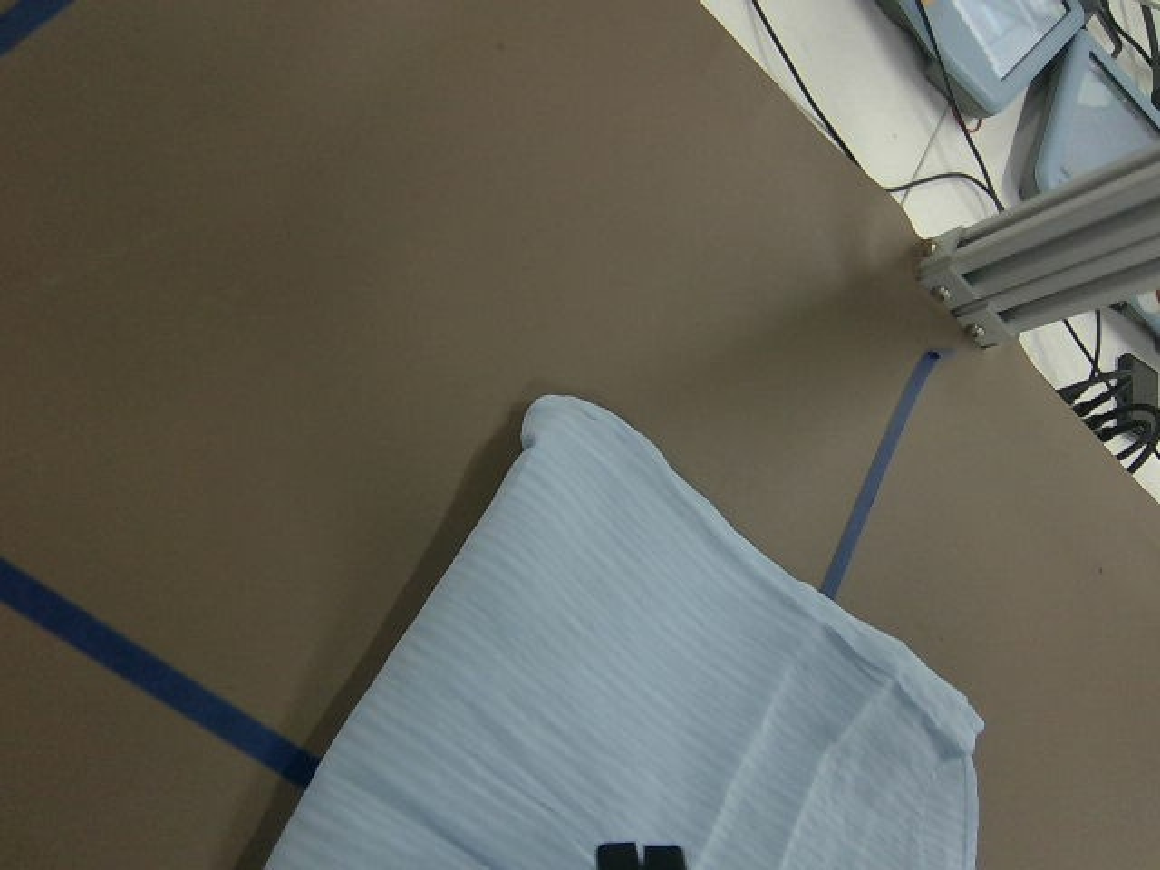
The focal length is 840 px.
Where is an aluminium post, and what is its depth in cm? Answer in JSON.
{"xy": [1035, 256], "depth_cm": 43.1}
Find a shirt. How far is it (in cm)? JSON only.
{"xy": [635, 689], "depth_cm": 34.5}
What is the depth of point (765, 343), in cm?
42.1
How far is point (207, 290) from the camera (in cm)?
29.7
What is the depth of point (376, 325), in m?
0.33
